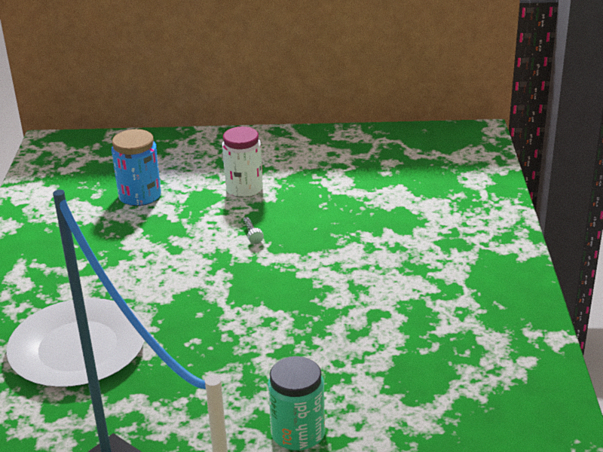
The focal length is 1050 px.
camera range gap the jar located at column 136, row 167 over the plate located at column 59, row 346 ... 0.31 m
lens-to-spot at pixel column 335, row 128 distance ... 2.31 m
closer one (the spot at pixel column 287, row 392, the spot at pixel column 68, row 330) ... The spot at pixel column 287, row 392
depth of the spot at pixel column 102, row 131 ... 2.33 m
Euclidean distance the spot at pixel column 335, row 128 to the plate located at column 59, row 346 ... 0.87 m
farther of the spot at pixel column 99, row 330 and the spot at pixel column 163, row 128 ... The spot at pixel column 163, row 128
